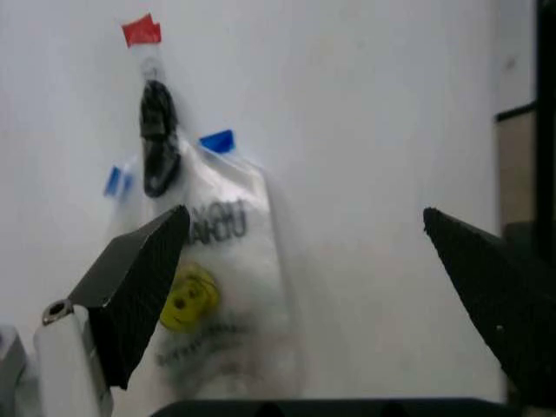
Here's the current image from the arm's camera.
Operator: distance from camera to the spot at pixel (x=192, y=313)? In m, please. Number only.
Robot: 0.48
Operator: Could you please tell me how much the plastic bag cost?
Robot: Sorry, the photo can't tell me that.
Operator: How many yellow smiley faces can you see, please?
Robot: Just one.
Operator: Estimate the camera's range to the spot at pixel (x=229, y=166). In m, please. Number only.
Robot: 0.46
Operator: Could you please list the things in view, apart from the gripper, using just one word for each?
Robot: Bag, tape, surface
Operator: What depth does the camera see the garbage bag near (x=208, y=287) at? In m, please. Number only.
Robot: 0.48
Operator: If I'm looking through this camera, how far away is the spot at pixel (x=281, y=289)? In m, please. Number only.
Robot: 0.46
